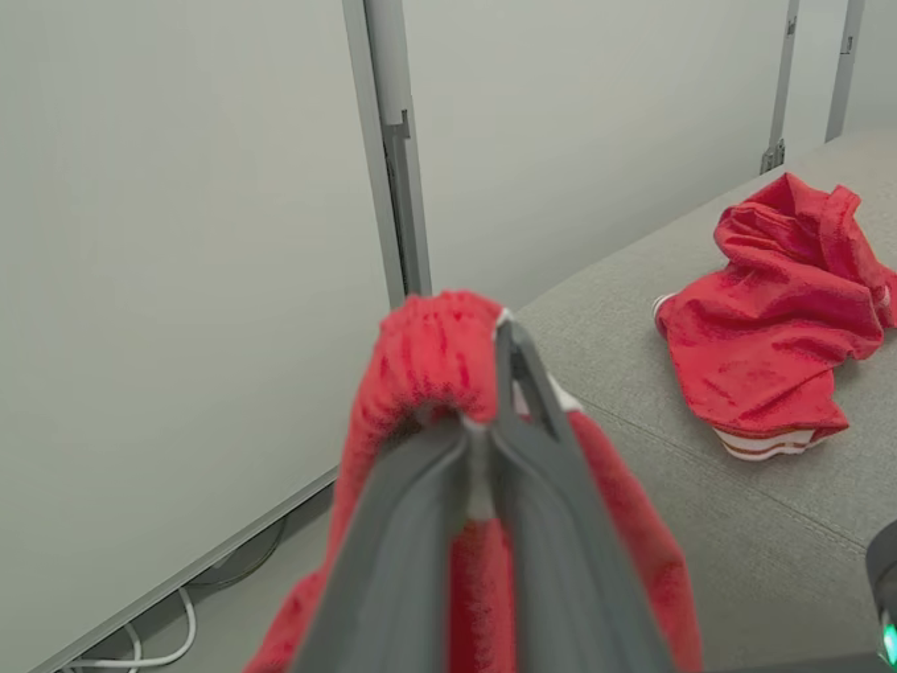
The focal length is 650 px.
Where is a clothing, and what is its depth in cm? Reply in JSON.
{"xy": [791, 308], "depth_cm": 46.2}
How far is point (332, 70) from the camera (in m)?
0.679
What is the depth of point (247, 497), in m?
0.753
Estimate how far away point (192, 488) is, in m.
0.696
